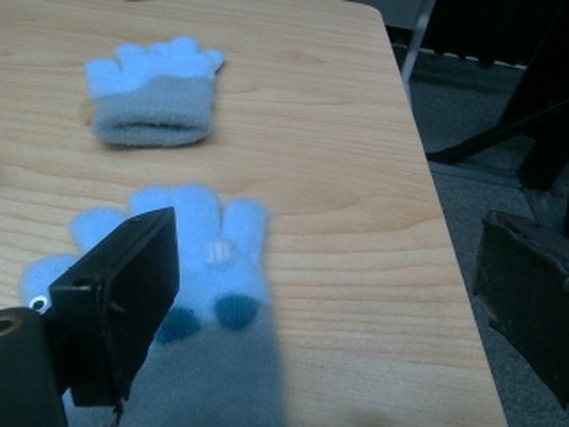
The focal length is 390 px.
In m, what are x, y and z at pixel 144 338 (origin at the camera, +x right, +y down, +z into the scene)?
(-0.028, 0.025, 0.077)

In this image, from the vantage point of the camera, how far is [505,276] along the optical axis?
0.079m

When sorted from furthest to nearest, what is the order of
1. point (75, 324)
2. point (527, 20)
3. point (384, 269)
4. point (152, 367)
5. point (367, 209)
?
point (527, 20) → point (367, 209) → point (384, 269) → point (152, 367) → point (75, 324)

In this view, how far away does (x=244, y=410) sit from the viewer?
0.102 meters

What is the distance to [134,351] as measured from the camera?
0.072 meters

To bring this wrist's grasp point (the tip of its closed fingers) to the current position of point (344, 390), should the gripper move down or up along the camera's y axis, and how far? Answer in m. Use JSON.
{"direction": "down", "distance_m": 0.049}

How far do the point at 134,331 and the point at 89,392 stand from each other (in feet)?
0.039

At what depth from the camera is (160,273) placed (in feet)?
0.278

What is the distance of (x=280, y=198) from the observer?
0.602ft

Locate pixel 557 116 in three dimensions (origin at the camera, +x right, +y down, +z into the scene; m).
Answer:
(0.782, -0.278, 1.094)

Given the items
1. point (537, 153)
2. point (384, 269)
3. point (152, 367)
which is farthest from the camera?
point (537, 153)

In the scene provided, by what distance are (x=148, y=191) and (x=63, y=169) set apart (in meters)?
0.049

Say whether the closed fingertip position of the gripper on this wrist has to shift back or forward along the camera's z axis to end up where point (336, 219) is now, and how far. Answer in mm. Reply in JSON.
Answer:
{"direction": "forward", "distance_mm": 66}

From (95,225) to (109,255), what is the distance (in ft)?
0.298

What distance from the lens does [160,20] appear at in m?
0.334

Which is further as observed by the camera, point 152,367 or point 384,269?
point 384,269

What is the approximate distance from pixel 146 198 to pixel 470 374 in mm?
140

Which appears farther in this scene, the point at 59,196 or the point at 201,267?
the point at 59,196

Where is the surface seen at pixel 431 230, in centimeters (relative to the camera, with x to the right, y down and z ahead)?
(6.8, 0.8, 17.9)

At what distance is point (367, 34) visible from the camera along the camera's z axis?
367 mm

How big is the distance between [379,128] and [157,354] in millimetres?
186

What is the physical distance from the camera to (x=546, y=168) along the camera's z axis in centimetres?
121.5

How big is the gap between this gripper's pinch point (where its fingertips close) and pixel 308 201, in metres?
0.073

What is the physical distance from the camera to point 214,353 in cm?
11.4

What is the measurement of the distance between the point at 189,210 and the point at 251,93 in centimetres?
12.6

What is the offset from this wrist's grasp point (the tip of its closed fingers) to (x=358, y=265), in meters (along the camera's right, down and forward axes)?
(0.021, 0.015, 0.047)

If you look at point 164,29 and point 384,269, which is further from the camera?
point 164,29
